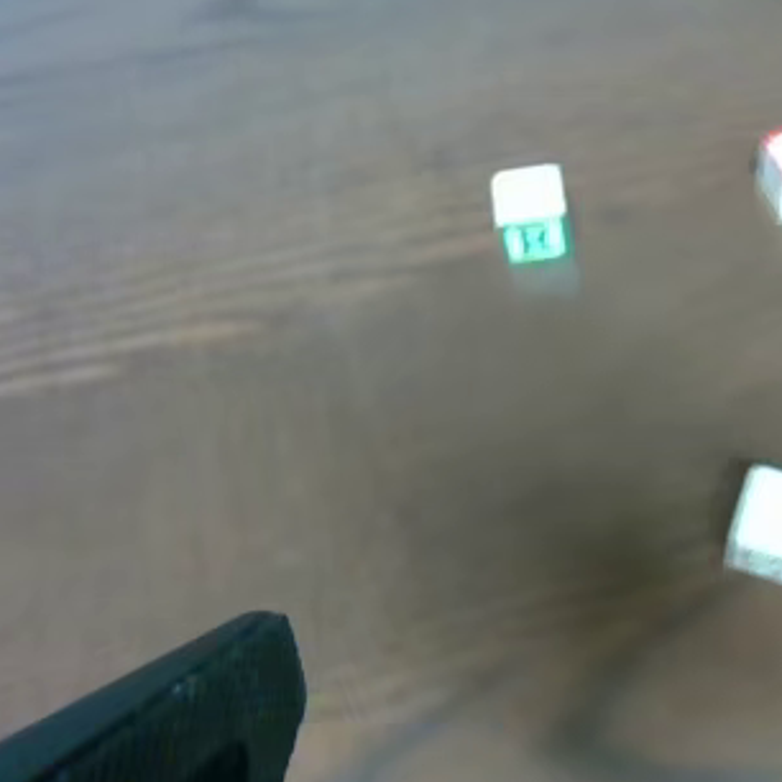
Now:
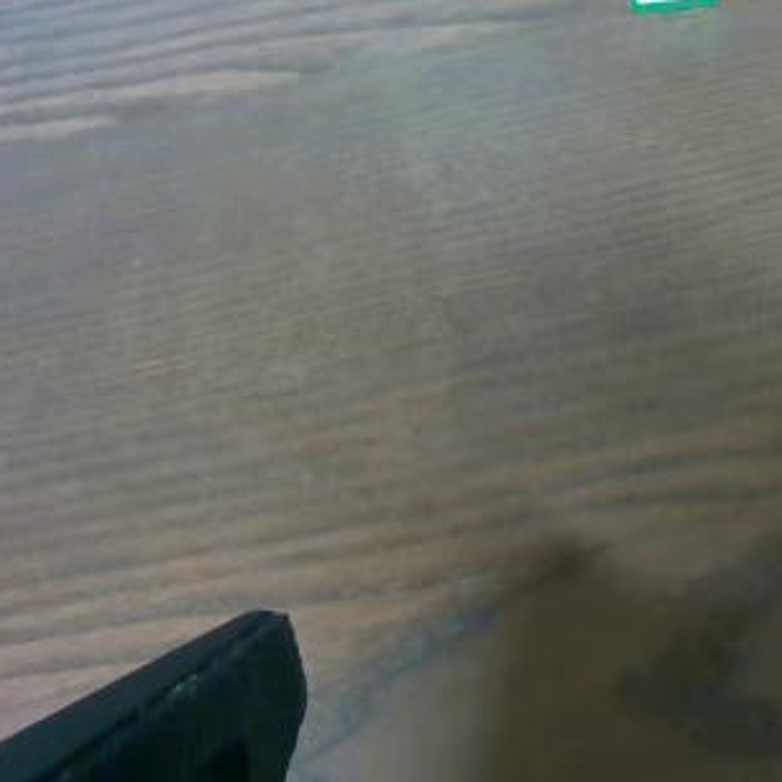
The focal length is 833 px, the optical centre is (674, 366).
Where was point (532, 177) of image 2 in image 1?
[448, 400]
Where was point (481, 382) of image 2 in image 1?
[424, 555]
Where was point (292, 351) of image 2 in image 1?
[287, 543]
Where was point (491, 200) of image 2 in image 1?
[420, 420]
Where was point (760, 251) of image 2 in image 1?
[607, 448]
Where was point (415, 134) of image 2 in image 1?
[359, 369]
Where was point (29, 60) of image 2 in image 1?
[42, 316]
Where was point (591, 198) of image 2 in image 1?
[491, 414]
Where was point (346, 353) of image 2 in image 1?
[326, 542]
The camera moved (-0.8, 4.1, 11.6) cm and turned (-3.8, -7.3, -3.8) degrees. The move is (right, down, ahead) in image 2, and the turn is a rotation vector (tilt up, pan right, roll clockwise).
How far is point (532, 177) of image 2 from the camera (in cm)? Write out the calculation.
Same point in image 1: (448, 400)
Lens distortion: small
Without the rotation = (448, 400) rotated by (3.8, 7.3, 3.8) degrees = (559, 333)
Shift in y = 333 - 177 = 156 px
Pixels from centre = 333 - 366 = -33 px
Depth = (focal length * move down - pixels from centre * move ahead) / shift = (833 * 4.1 - (-33) * 11.6) / 156 = (3415.3 - (-382.8)) / 156 = 3798.1 / 156 = 24.3 cm
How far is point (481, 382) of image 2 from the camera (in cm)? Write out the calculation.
Same point in image 1: (424, 555)
Lens distortion: small
Without the rotation = (424, 555) rotated by (3.8, 7.3, 3.8) degrees = (529, 480)
Shift in y = 480 - 382 = 98 px
Pixels from centre = 480 - 366 = 114 px
Depth = (focal length * move down - pixels from centre * move ahead) / shift = (833 * 4.1 - 114 * 11.6) / 98 = (3415.3 - 1322.4) / 98 = 2092.9 / 98 = 21.4 cm
